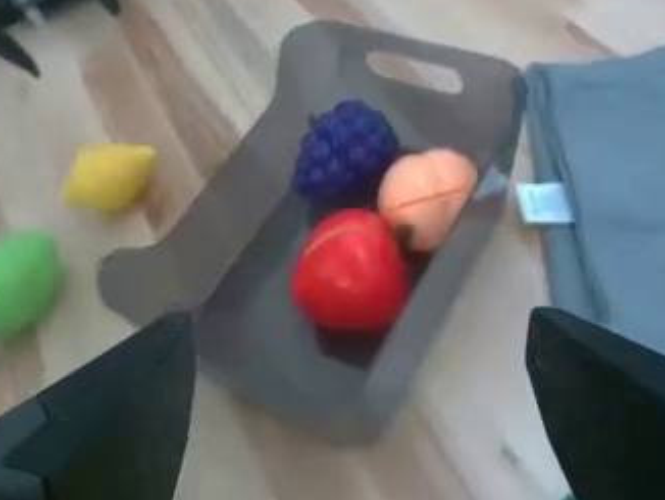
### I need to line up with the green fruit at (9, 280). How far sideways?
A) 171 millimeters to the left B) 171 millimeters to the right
A)

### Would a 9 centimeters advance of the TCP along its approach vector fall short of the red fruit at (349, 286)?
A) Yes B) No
A)

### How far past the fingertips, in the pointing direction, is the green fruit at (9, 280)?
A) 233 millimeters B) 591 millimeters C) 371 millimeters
A)

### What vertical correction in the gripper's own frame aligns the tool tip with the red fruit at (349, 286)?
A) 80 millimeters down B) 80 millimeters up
A)

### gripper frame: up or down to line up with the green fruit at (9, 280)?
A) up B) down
B)

